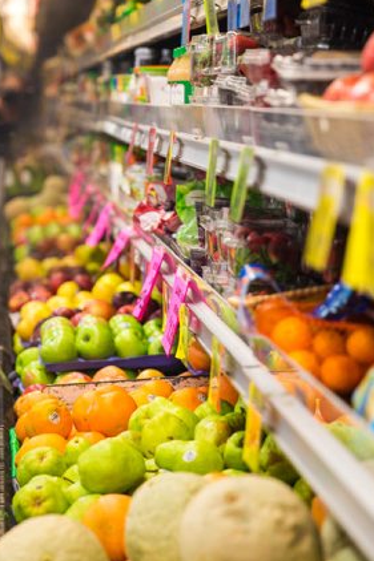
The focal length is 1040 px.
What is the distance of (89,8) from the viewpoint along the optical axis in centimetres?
742

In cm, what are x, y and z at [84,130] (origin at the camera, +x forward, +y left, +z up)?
(703, 69, 101)

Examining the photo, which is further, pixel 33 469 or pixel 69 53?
pixel 69 53

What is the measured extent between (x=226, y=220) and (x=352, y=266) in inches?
50.8

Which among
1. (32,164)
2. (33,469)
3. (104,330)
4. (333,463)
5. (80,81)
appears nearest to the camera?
(333,463)

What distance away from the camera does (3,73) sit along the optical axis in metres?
6.38

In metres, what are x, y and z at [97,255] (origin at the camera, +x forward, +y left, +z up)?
(4.82, 0.41, 0.11)

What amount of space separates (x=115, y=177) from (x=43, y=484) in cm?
236

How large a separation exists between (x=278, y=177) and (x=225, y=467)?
0.82 m

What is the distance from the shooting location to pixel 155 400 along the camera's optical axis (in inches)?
96.2

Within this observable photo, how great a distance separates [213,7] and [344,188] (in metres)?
1.16

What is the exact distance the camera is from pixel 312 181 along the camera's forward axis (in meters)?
1.42

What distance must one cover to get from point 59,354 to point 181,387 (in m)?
0.59

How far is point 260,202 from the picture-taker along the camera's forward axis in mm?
2532

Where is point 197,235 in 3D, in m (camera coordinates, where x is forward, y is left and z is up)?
(2.68, -0.03, 0.11)

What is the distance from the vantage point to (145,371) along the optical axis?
9.78 ft

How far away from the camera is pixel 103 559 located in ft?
5.70

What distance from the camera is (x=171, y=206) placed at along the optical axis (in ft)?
10.3

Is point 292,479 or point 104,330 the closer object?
point 292,479

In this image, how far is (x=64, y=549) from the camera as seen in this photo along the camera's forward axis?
5.50 ft

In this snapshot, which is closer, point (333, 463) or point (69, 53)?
point (333, 463)

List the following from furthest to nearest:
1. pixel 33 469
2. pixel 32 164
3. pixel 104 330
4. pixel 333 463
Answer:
pixel 32 164 → pixel 104 330 → pixel 33 469 → pixel 333 463

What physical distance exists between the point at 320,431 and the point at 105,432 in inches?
47.3
